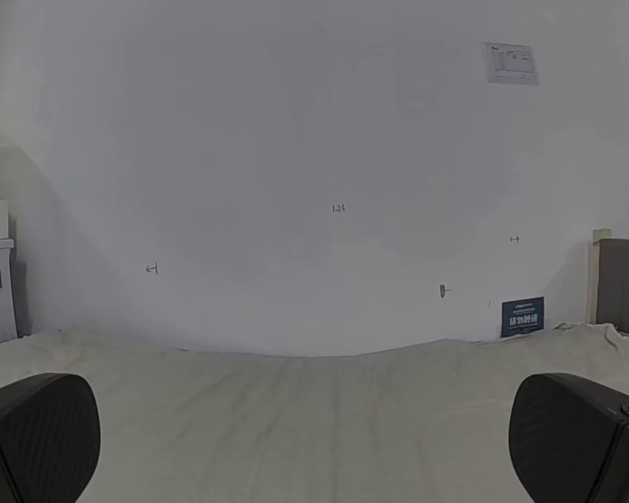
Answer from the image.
Find the distance between point (457, 235) and the camera. Measure in cm. Answer in JSON.
Answer:
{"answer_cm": 117}
Depth check: which is nearer the camera, point (34, 315) or point (522, 391)? Answer in JSON.
Answer:
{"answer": "point (522, 391)"}
Quick one: depth of point (51, 248) in cm? Answer in JSON.
Answer:
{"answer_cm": 123}
Judge whether point (335, 327) lies more than 60 cm away from the camera. Answer in JSON.
Answer:
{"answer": true}
What's the spatial distance between point (335, 327) and point (34, 315) in cm? Answer in JSON.
Answer:
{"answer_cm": 123}
What's the camera depth reading for point (100, 322) in cm? Answer in JSON.
Answer:
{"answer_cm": 124}
Say the depth of point (545, 270). Measure in cm. Answer in JSON.
Answer:
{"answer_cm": 117}
I want to know how far point (457, 235) is from point (100, 322). Measure in cm. Answer in JSON.
Answer:
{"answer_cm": 132}
